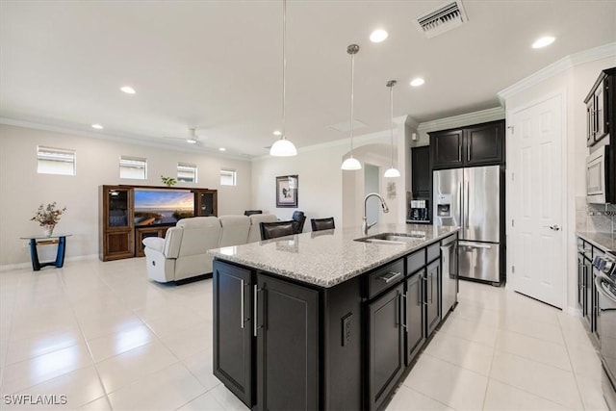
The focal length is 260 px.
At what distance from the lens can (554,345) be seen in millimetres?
2244

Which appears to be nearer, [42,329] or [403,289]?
[403,289]

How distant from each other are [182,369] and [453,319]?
2659 millimetres

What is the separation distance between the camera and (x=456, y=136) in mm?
4254

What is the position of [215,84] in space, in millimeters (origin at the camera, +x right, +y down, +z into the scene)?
(-1256, -1640, 3490)

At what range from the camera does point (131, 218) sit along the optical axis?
5938 millimetres

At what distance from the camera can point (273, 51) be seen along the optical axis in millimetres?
2713

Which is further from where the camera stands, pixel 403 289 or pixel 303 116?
pixel 303 116

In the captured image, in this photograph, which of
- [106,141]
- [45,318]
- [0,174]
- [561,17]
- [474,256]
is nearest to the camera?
[561,17]

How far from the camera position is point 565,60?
2.84 m

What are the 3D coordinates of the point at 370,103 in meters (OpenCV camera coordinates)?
(1.00, -1.64, 4.15)

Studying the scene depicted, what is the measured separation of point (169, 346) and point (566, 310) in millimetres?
4144

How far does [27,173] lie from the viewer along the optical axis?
505 cm

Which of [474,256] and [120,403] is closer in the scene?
[120,403]

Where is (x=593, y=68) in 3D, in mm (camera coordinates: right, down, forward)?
(3053, -1462, 2762)

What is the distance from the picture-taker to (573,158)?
2.87 m

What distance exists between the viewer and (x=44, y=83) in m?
3.45

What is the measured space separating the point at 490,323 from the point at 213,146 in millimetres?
7162

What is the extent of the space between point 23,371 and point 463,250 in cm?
508

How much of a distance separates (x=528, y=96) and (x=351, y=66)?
2.36 meters

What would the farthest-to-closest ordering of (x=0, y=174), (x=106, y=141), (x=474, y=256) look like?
(x=106, y=141) > (x=0, y=174) > (x=474, y=256)

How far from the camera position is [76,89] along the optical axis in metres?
3.62

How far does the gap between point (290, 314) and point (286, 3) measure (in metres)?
2.27
